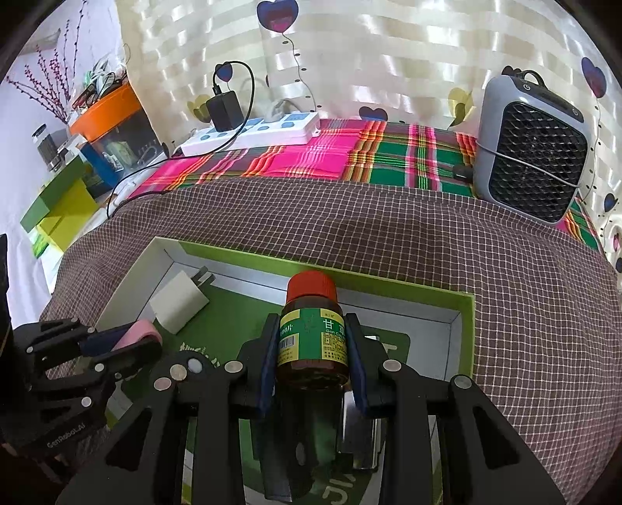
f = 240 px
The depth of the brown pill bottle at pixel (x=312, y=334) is 9.6 centimeters.
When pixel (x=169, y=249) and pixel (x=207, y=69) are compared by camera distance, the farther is pixel (x=207, y=69).
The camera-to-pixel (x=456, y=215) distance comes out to 17.7 centimeters.
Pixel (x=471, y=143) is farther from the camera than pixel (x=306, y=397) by 14.3 centimeters.
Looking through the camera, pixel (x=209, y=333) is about 15.1 centimeters away.
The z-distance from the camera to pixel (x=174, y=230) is 23.5 centimeters.
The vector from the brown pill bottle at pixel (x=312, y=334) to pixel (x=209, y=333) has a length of 9.2 centimeters.
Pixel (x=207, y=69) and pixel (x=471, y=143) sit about 48.9 centimeters from each other.
